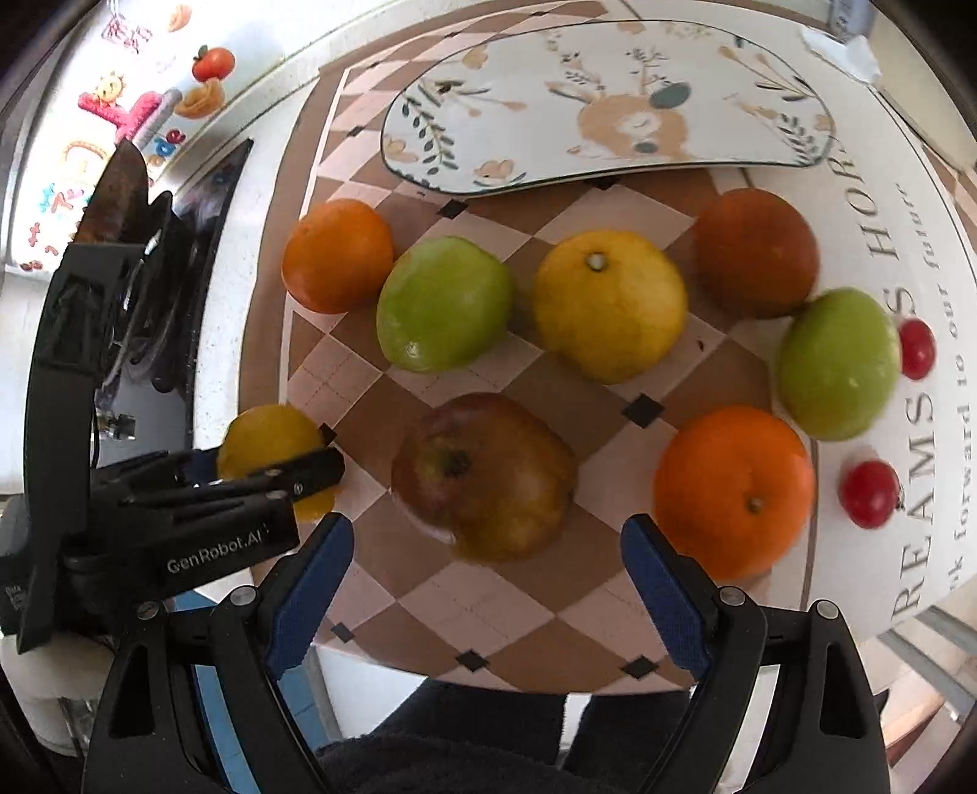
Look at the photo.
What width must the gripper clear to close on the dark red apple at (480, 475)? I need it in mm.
62 mm wide.
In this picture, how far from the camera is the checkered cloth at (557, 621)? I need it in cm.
I'd estimate 14.9 cm.
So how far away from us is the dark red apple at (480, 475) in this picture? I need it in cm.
That's 11.5 cm.
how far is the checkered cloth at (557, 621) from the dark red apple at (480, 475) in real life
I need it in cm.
Approximately 8.8 cm.
